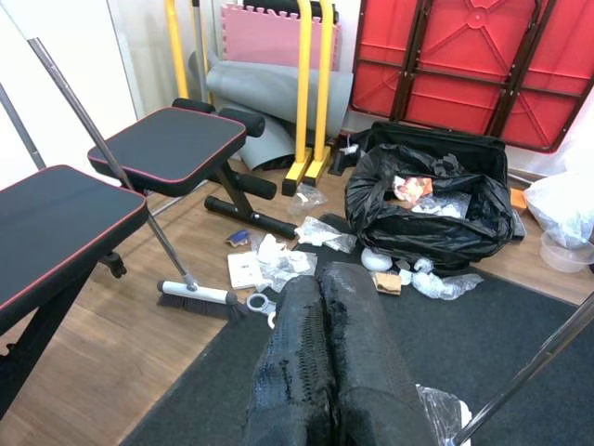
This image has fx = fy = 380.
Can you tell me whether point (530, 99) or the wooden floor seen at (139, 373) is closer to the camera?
I'd say the wooden floor seen at (139, 373).
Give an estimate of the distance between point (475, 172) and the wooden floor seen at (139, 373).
That's roughly 120 cm.
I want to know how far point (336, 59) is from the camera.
I'd say 161 cm.
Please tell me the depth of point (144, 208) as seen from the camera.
That's 72 cm.
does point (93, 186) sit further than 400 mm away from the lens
yes
